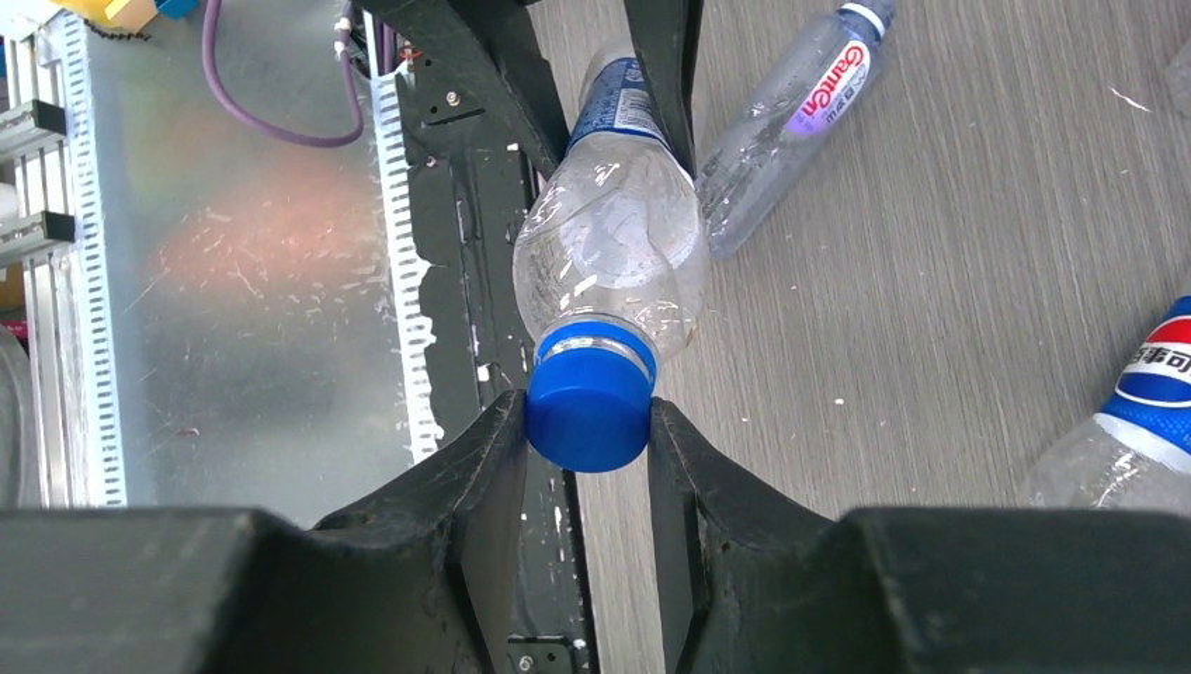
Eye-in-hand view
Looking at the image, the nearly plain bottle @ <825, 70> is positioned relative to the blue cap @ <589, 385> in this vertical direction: up.
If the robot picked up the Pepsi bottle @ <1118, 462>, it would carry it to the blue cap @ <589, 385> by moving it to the left in the frame.
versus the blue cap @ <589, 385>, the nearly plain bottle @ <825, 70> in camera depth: farther
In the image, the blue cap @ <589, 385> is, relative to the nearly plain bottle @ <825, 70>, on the left.
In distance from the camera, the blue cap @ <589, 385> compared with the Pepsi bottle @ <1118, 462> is closer.
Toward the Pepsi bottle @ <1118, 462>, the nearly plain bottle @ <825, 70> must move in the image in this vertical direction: down.
